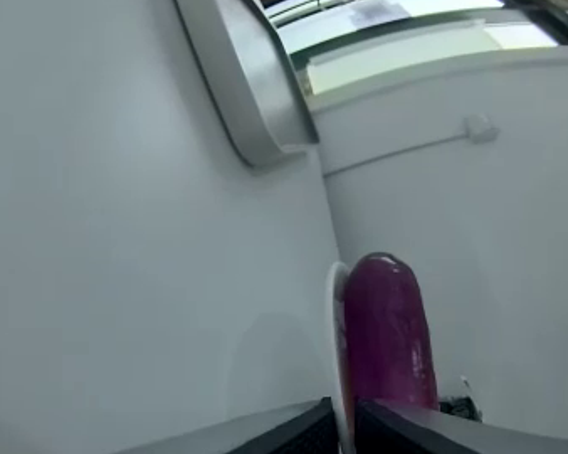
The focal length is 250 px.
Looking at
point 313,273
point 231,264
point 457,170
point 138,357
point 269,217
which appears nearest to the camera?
point 138,357

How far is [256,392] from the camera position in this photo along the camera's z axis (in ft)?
0.461

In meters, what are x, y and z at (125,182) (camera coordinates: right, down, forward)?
(-0.074, -0.022, 0.115)

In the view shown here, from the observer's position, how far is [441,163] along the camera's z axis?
2.208ft

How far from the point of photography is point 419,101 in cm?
77.4

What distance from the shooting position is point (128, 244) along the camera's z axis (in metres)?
0.106

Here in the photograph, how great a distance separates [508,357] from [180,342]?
735mm

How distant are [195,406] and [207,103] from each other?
0.696 ft

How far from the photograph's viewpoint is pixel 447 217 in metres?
0.615

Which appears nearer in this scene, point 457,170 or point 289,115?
point 289,115

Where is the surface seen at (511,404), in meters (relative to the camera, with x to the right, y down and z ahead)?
(0.564, 0.438, 0.380)

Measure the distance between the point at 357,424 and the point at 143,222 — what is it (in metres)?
0.130

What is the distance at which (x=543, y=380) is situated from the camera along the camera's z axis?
35.8 cm

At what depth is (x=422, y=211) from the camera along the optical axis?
2.137 feet

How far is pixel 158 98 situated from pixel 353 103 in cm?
88.0

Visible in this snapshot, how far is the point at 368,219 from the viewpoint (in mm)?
706

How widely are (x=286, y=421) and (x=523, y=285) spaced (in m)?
0.737

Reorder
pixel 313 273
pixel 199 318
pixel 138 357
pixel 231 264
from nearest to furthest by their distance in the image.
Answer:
1. pixel 138 357
2. pixel 199 318
3. pixel 231 264
4. pixel 313 273

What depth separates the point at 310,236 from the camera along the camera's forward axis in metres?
0.363

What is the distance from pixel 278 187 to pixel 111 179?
20.5 cm

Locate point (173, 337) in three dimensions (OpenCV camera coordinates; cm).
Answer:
(-5.2, 4.9, 10.9)

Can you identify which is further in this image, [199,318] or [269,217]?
[269,217]

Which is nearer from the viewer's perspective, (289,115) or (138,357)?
(138,357)
